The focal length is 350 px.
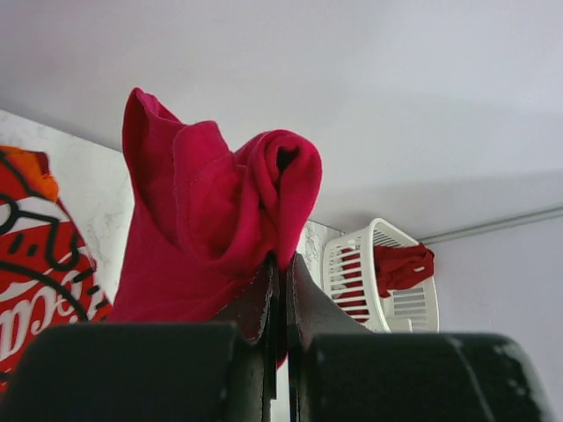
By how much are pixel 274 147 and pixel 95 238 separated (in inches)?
17.69

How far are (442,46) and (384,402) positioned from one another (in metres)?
0.442

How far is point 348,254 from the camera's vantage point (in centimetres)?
85.6

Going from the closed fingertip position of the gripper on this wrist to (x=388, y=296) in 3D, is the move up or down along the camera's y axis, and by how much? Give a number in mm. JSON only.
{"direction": "down", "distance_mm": 236}

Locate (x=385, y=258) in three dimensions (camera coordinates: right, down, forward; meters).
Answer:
(0.283, 0.130, 0.981)

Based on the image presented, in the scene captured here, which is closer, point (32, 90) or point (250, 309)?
point (250, 309)

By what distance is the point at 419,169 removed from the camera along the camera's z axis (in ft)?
2.197

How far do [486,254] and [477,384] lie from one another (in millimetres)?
1120

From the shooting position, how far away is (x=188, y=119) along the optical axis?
0.504 m

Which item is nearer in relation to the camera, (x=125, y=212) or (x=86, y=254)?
(x=86, y=254)

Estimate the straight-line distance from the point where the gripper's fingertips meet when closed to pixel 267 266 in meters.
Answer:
0.031

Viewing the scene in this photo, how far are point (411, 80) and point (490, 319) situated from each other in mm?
800

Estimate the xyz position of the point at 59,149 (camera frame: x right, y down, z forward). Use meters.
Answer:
(-0.319, -0.089, 0.479)

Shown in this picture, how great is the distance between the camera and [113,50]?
38.0 centimetres

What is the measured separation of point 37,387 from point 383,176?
0.708m

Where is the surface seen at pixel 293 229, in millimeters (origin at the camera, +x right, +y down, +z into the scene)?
(3, 7, 132)

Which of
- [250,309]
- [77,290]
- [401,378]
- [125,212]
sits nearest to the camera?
[401,378]

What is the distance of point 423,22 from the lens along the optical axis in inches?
13.97

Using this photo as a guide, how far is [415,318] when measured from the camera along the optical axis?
41.00 inches

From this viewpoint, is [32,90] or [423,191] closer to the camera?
[32,90]

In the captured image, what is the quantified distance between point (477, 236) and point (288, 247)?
105.5 cm

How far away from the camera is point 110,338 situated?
0.033 metres

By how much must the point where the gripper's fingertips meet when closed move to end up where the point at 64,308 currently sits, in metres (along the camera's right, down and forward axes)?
(-0.192, 0.065, 0.148)

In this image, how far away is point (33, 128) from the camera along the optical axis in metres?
0.460

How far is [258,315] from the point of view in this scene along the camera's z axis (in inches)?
3.09

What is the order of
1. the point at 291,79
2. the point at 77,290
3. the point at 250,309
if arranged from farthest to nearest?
the point at 291,79 > the point at 77,290 > the point at 250,309

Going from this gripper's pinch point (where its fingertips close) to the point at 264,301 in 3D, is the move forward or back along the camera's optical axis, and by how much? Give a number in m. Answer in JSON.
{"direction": "back", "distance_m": 0.061}
